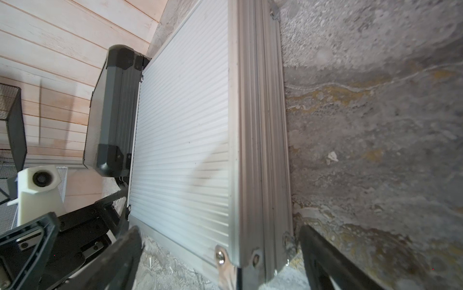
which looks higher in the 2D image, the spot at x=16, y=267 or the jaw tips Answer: The jaw tips.
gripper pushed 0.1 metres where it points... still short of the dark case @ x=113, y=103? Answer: Yes.
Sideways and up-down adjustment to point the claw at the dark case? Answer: Left: 0.180 metres / up: 0.024 metres.
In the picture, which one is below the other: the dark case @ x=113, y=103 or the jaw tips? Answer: The jaw tips.
